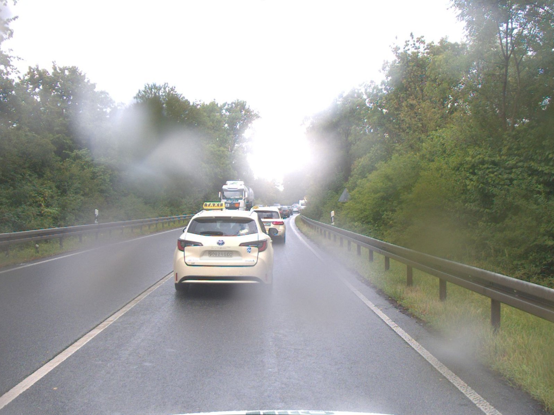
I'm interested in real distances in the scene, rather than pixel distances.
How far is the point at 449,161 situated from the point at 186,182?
49.4 metres

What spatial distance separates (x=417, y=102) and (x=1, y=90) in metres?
22.8

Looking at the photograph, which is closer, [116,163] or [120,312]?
[120,312]

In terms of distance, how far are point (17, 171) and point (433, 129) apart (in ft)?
64.3

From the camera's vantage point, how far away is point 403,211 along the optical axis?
2429 centimetres

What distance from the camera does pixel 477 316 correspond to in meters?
7.54

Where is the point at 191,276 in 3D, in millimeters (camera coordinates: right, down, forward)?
(-1373, 1060, 8989)

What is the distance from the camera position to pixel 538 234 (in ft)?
39.9

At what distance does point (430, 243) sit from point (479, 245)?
3.48m

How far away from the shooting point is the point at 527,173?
13.7 m

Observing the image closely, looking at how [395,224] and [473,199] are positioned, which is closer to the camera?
[473,199]

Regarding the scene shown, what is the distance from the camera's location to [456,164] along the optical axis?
60.7ft

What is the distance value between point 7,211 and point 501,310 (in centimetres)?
1619

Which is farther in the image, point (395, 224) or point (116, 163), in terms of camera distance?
point (116, 163)

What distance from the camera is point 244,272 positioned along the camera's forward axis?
8973mm

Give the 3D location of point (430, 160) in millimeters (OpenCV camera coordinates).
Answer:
(6151, -1789, 22673)

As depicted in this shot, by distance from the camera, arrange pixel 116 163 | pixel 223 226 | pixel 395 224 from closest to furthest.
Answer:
pixel 223 226
pixel 395 224
pixel 116 163

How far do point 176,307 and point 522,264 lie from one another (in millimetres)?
8225

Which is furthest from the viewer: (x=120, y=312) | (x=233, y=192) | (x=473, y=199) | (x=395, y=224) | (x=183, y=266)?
(x=233, y=192)

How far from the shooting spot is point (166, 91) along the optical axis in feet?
190

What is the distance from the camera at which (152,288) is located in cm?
1030

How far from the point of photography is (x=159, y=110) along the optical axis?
55.5m

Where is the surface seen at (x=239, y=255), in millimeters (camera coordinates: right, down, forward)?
(-603, 737, 9015)
